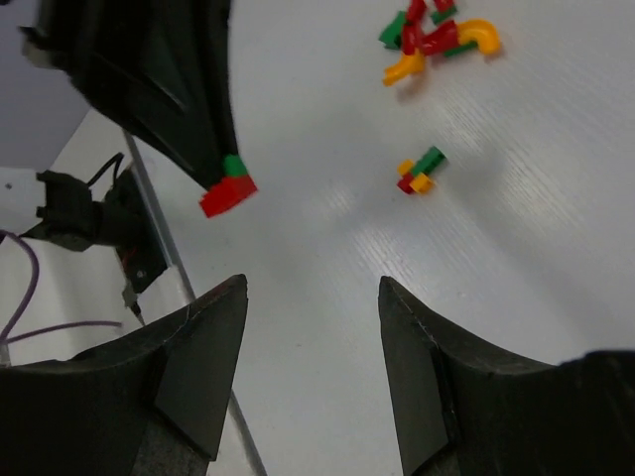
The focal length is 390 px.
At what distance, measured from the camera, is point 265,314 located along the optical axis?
440mm

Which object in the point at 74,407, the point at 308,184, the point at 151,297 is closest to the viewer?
the point at 74,407

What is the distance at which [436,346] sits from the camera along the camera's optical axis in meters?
0.08

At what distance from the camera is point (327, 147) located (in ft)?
1.39

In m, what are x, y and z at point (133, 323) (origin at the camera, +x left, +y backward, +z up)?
(0.286, -0.578, -0.131)

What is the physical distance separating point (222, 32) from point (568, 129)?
0.871 feet

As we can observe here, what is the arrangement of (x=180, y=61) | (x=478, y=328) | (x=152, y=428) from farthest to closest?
(x=478, y=328)
(x=180, y=61)
(x=152, y=428)

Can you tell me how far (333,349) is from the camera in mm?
386

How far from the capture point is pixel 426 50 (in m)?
0.35

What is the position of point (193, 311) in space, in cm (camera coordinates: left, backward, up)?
(3.5, -10.4, -2.0)

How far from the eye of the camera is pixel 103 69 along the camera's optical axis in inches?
7.13

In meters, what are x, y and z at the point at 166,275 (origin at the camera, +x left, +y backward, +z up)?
(0.218, -0.533, -0.054)

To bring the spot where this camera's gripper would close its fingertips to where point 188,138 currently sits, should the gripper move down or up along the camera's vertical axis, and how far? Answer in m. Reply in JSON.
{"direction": "up", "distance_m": 0.065}

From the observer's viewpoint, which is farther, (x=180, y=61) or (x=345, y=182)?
(x=345, y=182)

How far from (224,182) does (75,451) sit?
0.14 m

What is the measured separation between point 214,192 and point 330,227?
0.759 ft

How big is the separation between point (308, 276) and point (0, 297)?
82.1cm

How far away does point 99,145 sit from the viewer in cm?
69.0

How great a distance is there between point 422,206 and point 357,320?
124mm

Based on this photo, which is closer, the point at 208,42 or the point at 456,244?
the point at 208,42

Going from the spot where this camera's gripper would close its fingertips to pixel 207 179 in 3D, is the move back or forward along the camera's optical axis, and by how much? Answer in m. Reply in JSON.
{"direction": "forward", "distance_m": 0.036}

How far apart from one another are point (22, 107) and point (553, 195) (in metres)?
0.82

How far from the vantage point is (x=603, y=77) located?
11.54 inches

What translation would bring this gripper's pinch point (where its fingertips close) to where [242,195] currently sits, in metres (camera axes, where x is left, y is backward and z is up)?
(0.033, -0.032, 0.037)

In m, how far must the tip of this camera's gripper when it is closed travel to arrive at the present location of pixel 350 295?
0.24

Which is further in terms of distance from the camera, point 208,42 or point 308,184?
point 308,184

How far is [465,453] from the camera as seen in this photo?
0.204 ft
